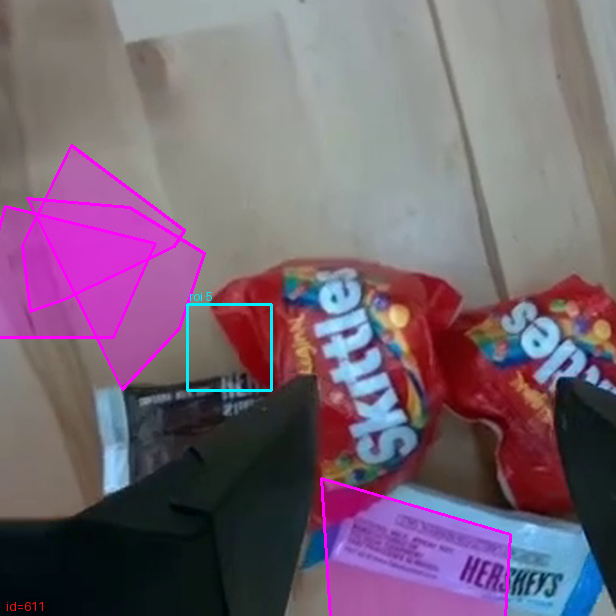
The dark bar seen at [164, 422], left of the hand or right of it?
left
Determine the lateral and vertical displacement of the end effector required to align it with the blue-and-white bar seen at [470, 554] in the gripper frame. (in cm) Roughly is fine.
right 1 / down 6
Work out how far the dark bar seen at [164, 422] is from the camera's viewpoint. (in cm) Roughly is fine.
15
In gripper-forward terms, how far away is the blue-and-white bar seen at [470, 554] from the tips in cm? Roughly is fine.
3
